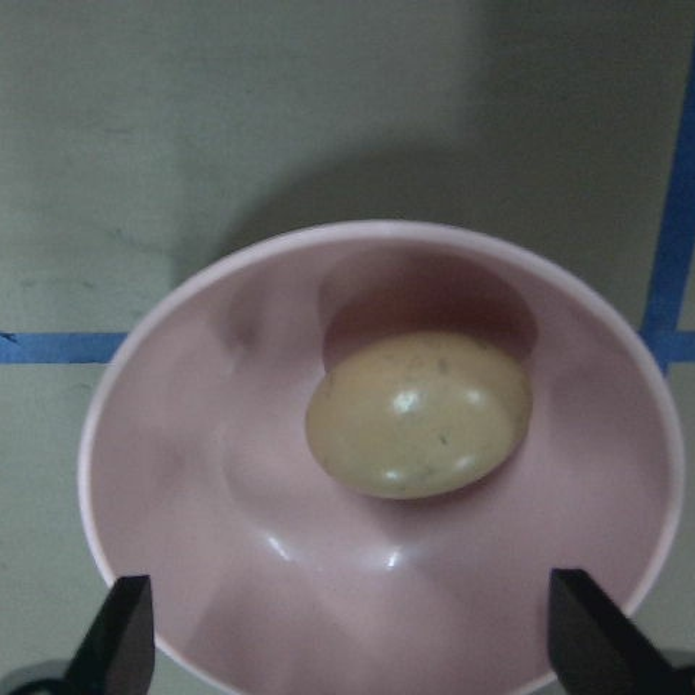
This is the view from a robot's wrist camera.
When adding a border on one side to centre the bowl seen at (x=187, y=478), which side gets the border, right or left? Return JSON.
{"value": "left"}
If this photo were rotated 90 degrees counterclockwise, would the bowl seen at (x=187, y=478) end up nearer the top or bottom? Return JSON.
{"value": "bottom"}
